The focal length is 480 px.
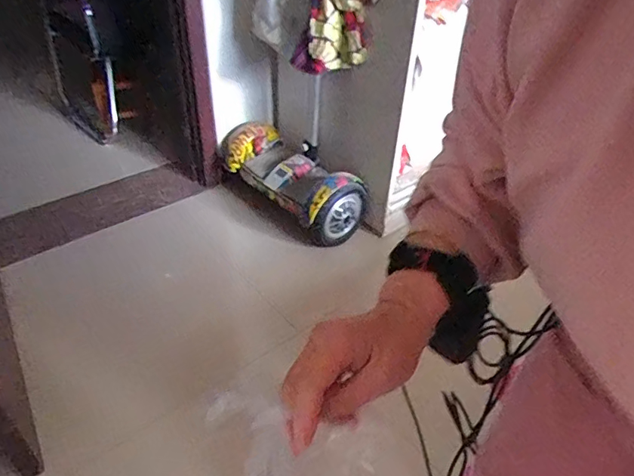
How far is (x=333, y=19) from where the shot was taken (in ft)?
4.507

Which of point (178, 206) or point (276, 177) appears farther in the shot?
point (178, 206)

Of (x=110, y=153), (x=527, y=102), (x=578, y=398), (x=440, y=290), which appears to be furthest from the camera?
(x=110, y=153)

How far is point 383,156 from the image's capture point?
5.068ft

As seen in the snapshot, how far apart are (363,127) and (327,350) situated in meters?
1.275

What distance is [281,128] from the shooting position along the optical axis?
1.846m

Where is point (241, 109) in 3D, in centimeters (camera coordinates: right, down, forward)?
(-28.9, -49.5, 185.5)

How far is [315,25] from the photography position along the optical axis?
1383mm

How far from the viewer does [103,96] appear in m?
2.156

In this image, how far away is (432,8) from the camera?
1.672 m

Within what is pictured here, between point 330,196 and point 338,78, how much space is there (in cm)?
36.9

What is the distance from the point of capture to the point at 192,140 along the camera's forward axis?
1674 millimetres

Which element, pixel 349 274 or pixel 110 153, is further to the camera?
pixel 110 153

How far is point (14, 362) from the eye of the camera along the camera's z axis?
1111 mm

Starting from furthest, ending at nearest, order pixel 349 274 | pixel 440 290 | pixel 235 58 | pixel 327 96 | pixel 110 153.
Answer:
1. pixel 110 153
2. pixel 349 274
3. pixel 235 58
4. pixel 327 96
5. pixel 440 290

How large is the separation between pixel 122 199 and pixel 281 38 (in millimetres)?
971

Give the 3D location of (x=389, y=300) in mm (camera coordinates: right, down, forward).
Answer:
(58, 50, 387)

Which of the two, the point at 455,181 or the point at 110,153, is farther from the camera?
the point at 110,153

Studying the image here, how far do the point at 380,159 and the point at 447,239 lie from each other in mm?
1194

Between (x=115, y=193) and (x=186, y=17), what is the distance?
92.6 centimetres

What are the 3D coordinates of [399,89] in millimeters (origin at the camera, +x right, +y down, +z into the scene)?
(236, -423, 1377)

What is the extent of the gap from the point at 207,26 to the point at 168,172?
906 millimetres

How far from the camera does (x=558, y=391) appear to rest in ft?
1.853
